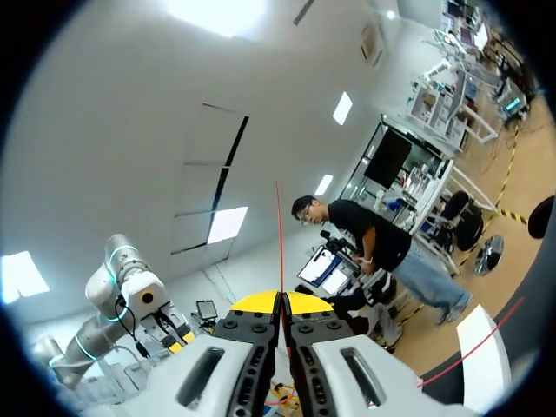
Q: Is the spot at (148, 241) more distant from the camera than 3 ft?
A: Yes.
Q: From where this photo was taken, how far away is the spot at (296, 151) in feet? No need to be exact. Digits only.
A: 9
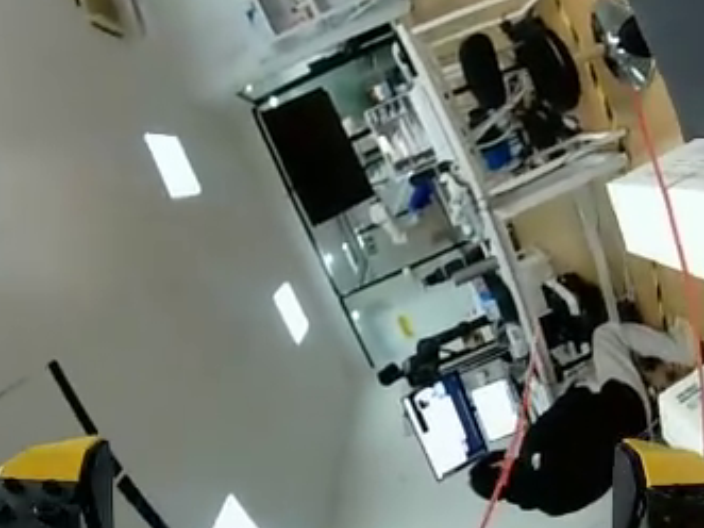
Q: Is the spot at (137, 203) more distant from the camera than 7 ft?
A: Yes.
Q: From where this photo was taken, how far away is the spot at (247, 490) in feet? No need to be exact. Digits only.
A: 9
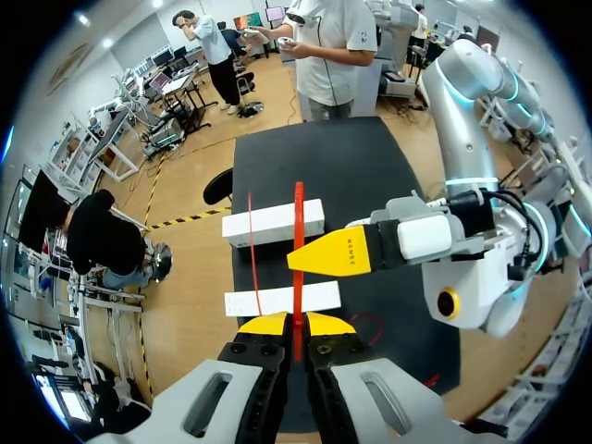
Q: Is the spot at (201, 326) more distant from the camera than 7 ft?
A: No.
Q: From where this photo was taken, how far away is the spot at (321, 114) in feet? No need to be exact. Digits only.
A: 3
